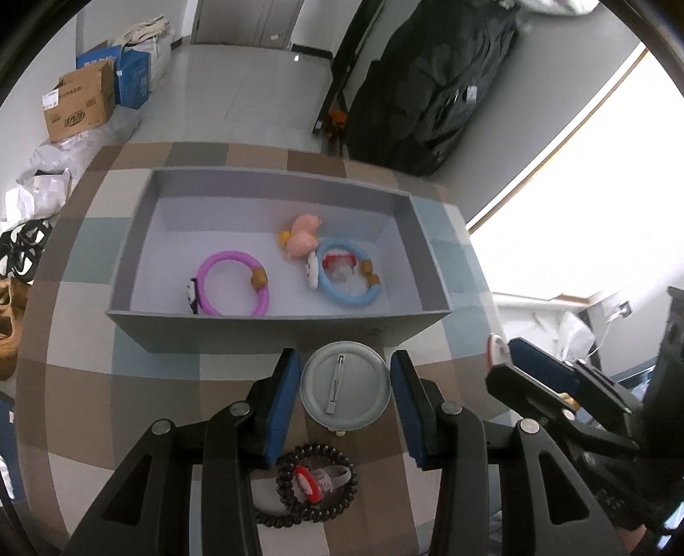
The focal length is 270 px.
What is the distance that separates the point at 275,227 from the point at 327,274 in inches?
2.13

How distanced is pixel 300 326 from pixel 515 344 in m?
0.13

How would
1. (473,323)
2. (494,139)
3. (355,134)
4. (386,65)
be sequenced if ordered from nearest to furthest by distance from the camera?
(473,323) → (494,139) → (386,65) → (355,134)

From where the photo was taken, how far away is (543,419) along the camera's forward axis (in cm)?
8.6

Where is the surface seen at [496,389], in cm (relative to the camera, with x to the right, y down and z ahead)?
(7.7, 5.5, 11.1)

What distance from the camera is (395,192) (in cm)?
18.9

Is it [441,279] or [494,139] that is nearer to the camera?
[441,279]

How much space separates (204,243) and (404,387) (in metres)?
0.17

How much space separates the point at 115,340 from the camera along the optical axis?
126 millimetres

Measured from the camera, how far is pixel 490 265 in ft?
1.92

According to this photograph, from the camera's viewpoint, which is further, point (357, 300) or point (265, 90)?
point (265, 90)

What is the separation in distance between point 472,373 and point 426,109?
0.40 m

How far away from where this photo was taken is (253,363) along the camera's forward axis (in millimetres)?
157

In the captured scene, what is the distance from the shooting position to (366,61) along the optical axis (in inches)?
35.41

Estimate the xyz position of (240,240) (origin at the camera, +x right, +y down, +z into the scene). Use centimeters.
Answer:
(-7.7, -2.9, 19.3)

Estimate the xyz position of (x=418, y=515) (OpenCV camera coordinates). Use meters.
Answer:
(0.055, 0.169, 0.131)

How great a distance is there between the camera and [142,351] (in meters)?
0.13

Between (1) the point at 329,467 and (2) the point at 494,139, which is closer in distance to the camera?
(1) the point at 329,467

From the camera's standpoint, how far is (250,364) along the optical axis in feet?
0.51

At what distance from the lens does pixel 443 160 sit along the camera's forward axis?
0.48 m

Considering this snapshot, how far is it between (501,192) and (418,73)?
0.23m

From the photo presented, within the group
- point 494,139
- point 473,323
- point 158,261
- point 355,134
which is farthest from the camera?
point 355,134
